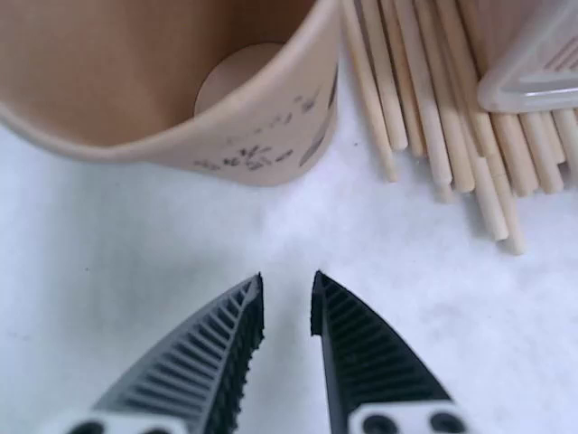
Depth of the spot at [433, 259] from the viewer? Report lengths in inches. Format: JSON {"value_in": 5.3}
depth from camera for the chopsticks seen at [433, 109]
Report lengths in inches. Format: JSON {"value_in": 5.4}
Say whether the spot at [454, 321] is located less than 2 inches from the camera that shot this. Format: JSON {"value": false}
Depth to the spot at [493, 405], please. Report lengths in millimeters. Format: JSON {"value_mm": 125}
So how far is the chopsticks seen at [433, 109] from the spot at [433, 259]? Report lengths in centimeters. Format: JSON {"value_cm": 5.0}
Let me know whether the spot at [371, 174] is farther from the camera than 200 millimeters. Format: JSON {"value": false}
